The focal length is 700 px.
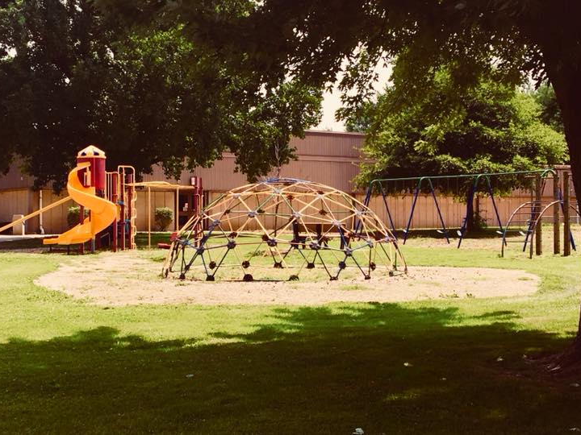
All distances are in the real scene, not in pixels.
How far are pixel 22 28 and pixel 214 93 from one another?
19414 millimetres

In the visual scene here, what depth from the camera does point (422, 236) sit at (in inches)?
1313

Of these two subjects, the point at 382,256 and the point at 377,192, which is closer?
the point at 382,256

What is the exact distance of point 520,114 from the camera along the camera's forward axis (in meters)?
33.4

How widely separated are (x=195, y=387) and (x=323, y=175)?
38658 mm

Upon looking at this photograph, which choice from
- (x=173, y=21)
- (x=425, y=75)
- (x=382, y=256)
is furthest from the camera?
(x=382, y=256)

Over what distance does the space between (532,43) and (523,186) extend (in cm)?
2913

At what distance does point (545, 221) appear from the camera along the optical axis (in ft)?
142

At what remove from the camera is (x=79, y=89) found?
24.3 meters

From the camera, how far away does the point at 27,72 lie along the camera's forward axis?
25.3 m

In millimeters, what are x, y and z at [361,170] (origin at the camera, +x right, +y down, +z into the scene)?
(3810, -2518, 37429)

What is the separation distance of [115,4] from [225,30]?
91 centimetres

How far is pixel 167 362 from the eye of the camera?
684 centimetres

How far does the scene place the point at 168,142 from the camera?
26370 millimetres

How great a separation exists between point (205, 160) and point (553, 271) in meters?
16.3

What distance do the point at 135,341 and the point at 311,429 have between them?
12.7 ft

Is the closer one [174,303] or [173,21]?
[173,21]

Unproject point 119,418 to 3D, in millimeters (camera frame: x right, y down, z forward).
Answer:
(-1217, 1429, 4983)

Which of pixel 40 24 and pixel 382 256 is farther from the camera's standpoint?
pixel 40 24

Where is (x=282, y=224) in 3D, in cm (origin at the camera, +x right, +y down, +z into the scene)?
(-44, 40, 4066)

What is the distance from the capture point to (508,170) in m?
31.2

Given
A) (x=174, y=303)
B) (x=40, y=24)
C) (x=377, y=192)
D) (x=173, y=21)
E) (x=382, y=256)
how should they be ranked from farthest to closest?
(x=377, y=192)
(x=40, y=24)
(x=382, y=256)
(x=174, y=303)
(x=173, y=21)

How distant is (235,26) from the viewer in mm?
5595
